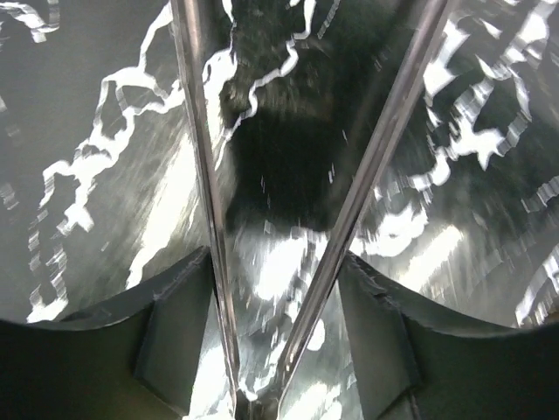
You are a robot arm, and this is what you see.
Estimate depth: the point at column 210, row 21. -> 5.2 inches
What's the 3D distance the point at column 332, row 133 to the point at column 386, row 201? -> 1.6 inches
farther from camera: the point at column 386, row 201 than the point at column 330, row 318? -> no
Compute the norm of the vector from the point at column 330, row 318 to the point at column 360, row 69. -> 4.9 inches
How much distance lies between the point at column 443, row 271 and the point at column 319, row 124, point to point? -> 3.8 inches
